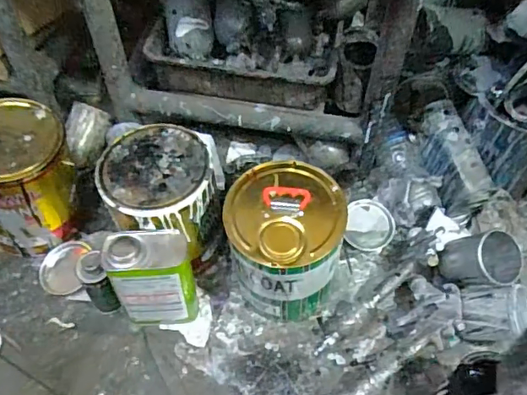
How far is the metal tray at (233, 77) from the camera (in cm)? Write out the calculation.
Opposite edges: (142, 50), (327, 88)
Physical span ≈ 32.3 cm
Apparent span = √((327 - 142)² + (88 - 50)²) = 189 px
Focal length ≈ 500 px
Depth = focal length · physical span / apparent span = 500 · 32.3 / 189 = 85.4 cm
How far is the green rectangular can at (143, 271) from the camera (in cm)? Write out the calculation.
Opposite edges: (107, 276), (194, 276)
Physical span ≈ 12.7 cm
Apparent span = 194 - 107 = 87 px
Depth = focal length · physical span / apparent span = 500 · 12.7 / 87 = 73.0 cm
